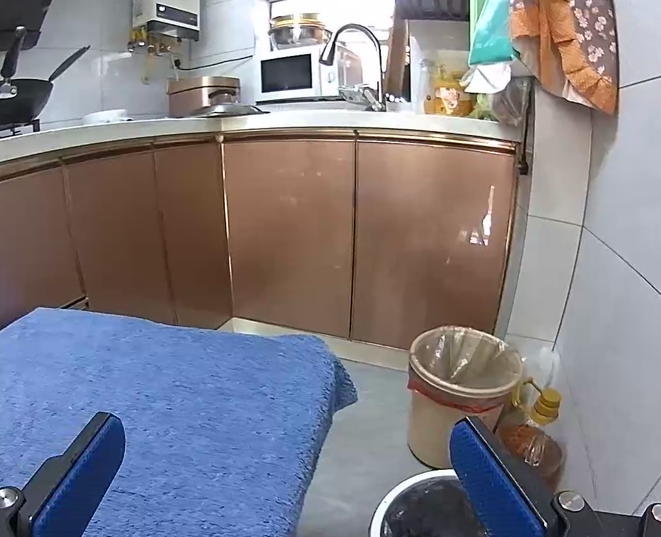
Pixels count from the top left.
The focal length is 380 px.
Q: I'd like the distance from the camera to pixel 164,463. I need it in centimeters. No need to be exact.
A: roughly 30cm
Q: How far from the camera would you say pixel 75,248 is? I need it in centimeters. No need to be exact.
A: roughly 71cm
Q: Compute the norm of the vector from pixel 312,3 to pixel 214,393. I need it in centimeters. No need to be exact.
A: roughly 182cm
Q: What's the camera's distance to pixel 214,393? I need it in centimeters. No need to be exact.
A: roughly 40cm
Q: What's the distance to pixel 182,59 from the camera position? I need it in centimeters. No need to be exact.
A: roughly 163cm
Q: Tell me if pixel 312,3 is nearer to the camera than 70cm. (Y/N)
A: N
